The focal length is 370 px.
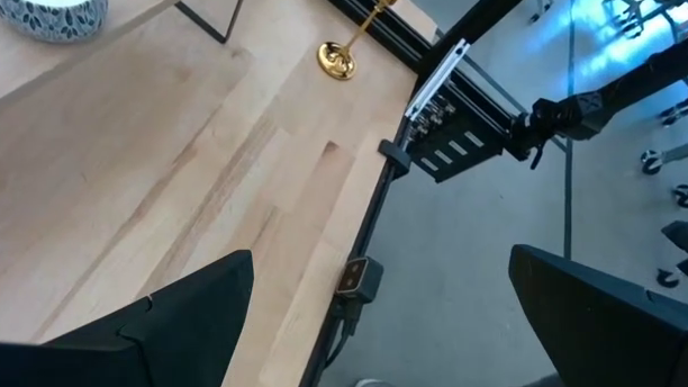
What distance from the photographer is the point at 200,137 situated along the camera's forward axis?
1.373 ft

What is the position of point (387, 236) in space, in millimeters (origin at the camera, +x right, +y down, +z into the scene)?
(187, 188, 1577)

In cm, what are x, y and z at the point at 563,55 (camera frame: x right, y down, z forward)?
(208.1, -130.4, 341.2)

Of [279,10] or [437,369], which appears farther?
[437,369]

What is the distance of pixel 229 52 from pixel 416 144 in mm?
459

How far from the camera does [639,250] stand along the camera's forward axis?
2764 mm

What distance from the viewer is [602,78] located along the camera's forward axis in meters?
3.714

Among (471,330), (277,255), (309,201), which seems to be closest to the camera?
(277,255)

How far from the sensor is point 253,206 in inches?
16.64

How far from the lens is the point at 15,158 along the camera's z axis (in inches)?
12.76

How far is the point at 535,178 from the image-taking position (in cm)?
237.8

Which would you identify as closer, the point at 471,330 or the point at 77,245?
the point at 77,245

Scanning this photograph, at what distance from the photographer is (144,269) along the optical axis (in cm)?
34.4

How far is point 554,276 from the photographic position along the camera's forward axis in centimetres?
8.6

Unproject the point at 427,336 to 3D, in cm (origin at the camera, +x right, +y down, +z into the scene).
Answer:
(34.8, 59.6, 150.1)

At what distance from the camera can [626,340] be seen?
6.7 cm

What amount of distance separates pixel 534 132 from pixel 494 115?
0.306 feet

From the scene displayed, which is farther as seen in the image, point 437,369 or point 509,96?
point 509,96

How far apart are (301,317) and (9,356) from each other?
0.386 metres

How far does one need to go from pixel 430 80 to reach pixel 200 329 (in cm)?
60.4

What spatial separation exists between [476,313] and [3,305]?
172.7 centimetres

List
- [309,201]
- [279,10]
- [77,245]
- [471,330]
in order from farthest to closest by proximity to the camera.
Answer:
[471,330]
[279,10]
[309,201]
[77,245]

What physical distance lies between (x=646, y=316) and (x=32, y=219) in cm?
41.1
